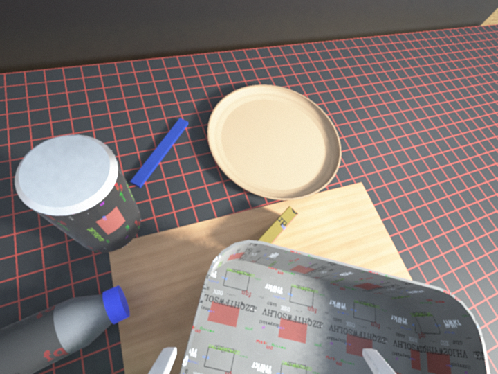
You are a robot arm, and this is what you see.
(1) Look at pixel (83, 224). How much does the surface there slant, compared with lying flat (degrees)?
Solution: 90
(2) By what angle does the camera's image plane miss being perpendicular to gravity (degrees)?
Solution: 28
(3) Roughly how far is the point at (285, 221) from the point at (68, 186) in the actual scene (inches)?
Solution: 8.2
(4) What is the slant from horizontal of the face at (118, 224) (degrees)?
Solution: 90
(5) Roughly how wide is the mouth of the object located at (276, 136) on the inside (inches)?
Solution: 7.3
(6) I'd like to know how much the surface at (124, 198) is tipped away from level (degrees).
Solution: 90
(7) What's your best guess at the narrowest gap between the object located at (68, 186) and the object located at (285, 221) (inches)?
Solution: 4.9
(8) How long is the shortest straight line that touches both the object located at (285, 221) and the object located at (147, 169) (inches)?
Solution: 5.8
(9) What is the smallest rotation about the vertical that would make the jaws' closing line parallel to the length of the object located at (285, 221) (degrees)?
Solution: 48
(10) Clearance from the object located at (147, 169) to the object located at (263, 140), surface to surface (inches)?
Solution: 1.1
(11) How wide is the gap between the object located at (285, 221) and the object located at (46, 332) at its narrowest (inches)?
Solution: 5.4
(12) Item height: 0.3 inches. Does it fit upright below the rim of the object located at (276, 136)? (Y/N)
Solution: Y
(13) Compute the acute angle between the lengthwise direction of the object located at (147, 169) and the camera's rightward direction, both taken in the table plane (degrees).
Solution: 65
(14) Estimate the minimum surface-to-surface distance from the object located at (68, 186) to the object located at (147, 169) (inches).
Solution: 0.7
